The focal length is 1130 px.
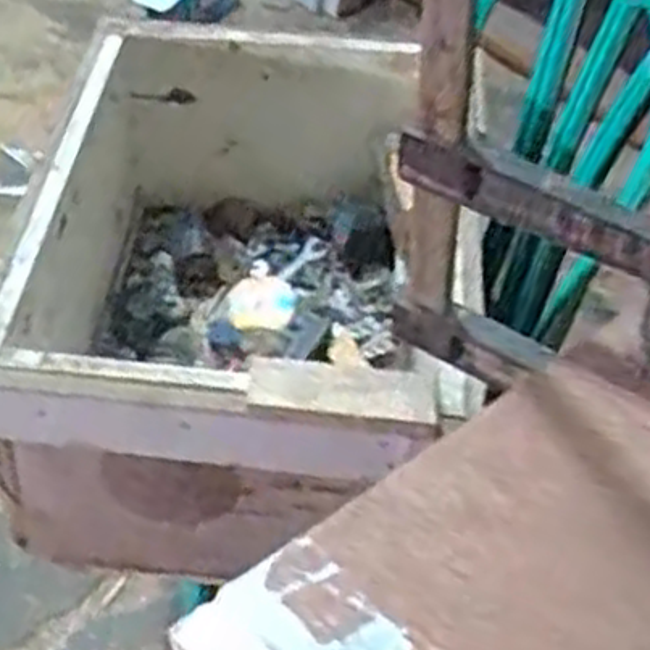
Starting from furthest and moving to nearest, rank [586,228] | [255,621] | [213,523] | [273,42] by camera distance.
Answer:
[273,42] > [213,523] > [586,228] > [255,621]

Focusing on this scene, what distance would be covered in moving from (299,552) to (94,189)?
0.751 metres

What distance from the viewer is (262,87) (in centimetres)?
111.0

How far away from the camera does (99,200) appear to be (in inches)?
46.58

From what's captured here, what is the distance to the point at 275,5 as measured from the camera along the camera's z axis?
2.368 meters

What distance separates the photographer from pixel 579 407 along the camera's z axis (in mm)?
578

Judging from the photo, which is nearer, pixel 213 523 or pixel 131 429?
pixel 131 429

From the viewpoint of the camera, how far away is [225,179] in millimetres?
1177

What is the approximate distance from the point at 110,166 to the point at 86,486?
1.418ft

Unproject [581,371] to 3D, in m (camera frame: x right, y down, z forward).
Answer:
(0.132, 0.024, 0.601)

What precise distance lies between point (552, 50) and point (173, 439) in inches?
54.98

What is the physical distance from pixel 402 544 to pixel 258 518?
38.1cm

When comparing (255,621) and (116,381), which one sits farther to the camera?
(116,381)

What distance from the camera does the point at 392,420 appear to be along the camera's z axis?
0.761 m

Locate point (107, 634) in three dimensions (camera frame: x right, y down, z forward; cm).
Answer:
(-26.3, 37.4, 136.4)

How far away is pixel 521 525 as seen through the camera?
0.527 meters

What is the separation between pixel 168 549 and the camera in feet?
2.998

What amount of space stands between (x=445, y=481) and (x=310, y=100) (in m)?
0.659

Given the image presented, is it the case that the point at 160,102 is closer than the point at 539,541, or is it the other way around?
the point at 539,541

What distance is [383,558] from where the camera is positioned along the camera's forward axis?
51.0 cm

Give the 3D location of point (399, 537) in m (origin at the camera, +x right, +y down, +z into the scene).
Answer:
(0.033, 0.096, 0.519)

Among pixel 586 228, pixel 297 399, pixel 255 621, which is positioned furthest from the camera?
pixel 297 399

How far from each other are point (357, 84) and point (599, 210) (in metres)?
0.590
